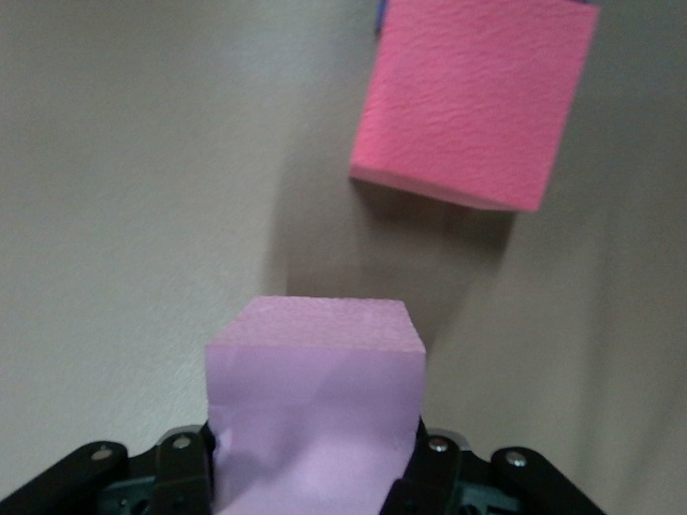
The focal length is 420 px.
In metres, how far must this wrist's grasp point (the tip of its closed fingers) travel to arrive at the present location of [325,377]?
0.059

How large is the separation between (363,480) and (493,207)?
97mm

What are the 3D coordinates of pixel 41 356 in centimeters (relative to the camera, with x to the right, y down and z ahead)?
(-14.3, 4.4, 19.3)

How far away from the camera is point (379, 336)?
0.412 ft

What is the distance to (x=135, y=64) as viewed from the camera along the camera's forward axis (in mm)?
174

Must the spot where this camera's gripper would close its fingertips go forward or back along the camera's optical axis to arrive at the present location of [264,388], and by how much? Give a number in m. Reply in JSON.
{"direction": "back", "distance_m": 0.049}

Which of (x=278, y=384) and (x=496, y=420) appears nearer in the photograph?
(x=278, y=384)

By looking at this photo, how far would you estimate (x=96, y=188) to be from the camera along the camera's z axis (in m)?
0.182

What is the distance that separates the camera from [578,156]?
0.180 metres

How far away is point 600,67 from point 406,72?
0.355ft

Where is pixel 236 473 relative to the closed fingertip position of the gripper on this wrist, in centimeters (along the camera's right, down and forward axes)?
(-2.1, -0.2, -4.6)

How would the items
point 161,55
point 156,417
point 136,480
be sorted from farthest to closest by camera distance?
point 156,417 > point 161,55 > point 136,480

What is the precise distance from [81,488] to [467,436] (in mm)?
163

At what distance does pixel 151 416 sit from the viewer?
0.199 meters

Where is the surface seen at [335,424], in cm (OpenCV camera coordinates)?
(-0.3, 4.6, 11.7)

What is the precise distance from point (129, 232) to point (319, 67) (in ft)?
0.362

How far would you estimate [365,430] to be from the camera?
11.7 cm

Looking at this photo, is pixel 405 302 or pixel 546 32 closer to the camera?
pixel 546 32

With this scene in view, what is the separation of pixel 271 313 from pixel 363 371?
0.152ft

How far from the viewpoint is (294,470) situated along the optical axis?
0.119 metres

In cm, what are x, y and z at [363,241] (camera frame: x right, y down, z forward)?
(0.7, -0.9, 18.6)

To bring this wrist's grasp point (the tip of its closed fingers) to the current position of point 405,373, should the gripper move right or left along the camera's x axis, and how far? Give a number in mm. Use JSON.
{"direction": "right", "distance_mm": 26}

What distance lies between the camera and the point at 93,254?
0.186 metres

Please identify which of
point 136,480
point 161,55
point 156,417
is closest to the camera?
point 136,480

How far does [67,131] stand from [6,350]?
0.348 feet

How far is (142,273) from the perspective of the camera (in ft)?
0.615

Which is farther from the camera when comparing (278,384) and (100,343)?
(100,343)
